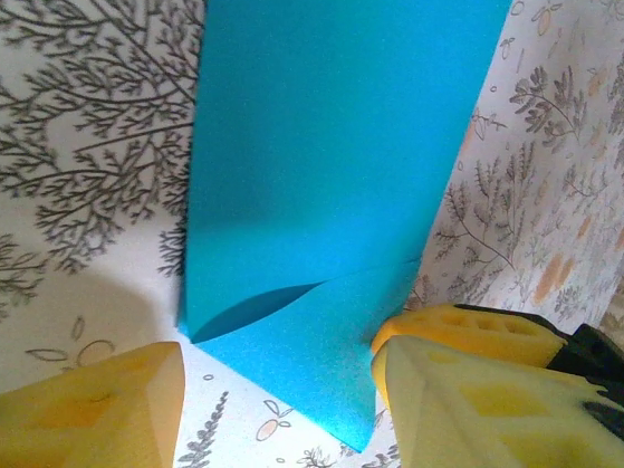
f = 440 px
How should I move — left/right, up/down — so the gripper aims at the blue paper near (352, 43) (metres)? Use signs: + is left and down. -0.016, -0.061
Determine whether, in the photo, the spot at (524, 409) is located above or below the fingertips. below
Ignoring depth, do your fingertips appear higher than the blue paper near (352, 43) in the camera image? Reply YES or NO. NO
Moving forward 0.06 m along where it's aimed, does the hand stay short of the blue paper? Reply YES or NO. NO
